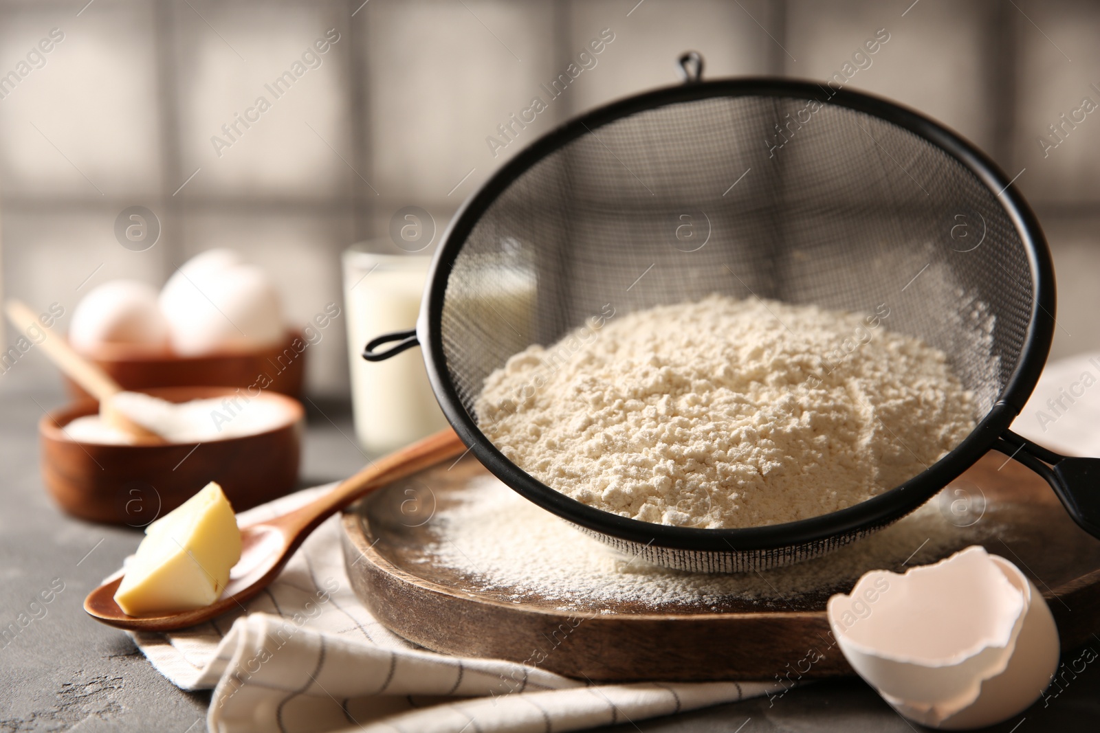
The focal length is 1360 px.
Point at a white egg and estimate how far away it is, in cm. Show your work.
Pixel: (223, 311)
Edges: (166, 318), (280, 304)
Span in the image = √((280 − 166)² + (318 − 304)²) = 115 px
Real span ≈ 5.1 cm
Depth = focal length × real span / span in the image = 1360 × 5.1 / 115 = 60.3 cm
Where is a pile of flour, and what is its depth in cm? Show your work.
Pixel: (726, 410)
Edges: (480, 419), (973, 406)
Span in the image = √((973 − 480)² + (419 − 406)²) = 493 px
Real span ≈ 14.4 cm
Depth = focal length × real span / span in the image = 1360 × 14.4 / 493 = 39.7 cm
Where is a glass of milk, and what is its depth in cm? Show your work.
Pixel: (403, 374)
Edges: (379, 240), (396, 448)
Span in the image = √((396 − 379)² + (448 − 240)²) = 209 px
Real span ≈ 8.4 cm
Depth = focal length × real span / span in the image = 1360 × 8.4 / 209 = 54.7 cm
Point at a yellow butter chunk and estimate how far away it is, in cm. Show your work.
Pixel: (183, 557)
Edges: (131, 615), (229, 505)
Span in the image = √((229 − 131)² + (615 − 505)²) = 147 px
Real span ≈ 4.3 cm
Depth = focal length × real span / span in the image = 1360 × 4.3 / 147 = 39.8 cm
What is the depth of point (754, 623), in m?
0.360
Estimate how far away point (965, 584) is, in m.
0.352
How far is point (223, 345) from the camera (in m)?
0.590
